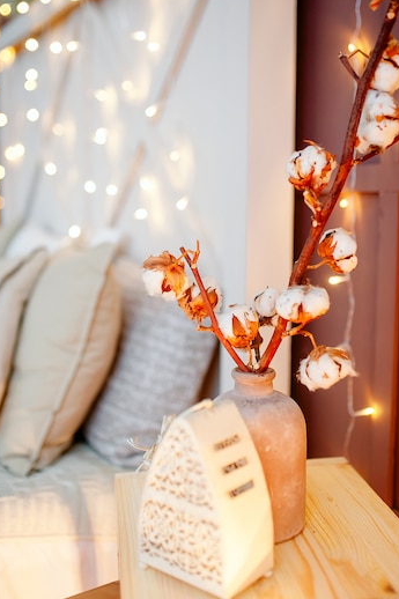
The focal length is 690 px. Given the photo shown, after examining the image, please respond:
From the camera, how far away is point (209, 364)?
1604mm

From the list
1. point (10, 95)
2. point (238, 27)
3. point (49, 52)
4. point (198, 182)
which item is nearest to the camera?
point (238, 27)

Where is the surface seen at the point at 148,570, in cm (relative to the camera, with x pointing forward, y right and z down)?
(88, -6, 34)

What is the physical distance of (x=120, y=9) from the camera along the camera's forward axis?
2.15 metres

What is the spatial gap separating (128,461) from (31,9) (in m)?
1.99

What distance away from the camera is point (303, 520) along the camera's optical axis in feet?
3.16

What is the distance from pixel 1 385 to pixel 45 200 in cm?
154

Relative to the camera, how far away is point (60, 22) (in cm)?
260

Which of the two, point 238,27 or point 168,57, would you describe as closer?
point 238,27

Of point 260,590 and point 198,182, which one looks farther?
point 198,182

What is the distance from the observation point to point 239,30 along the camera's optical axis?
1.45 m

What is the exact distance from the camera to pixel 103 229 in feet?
7.46

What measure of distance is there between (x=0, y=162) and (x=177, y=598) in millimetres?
3100

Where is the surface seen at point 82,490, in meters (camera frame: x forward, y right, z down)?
(1.43, -0.24, 0.39)

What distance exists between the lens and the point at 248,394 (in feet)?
3.03

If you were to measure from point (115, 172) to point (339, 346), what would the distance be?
111 cm

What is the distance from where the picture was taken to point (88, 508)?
1.39 m

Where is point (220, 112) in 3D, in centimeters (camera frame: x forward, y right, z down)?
(168, 5, -46)

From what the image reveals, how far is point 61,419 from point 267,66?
0.89 meters

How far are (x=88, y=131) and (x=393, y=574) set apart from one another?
6.41 feet

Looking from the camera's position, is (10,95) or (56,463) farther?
(10,95)

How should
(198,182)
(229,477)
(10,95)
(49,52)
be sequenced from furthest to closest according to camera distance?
(10,95)
(49,52)
(198,182)
(229,477)

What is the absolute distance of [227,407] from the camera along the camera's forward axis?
0.84m
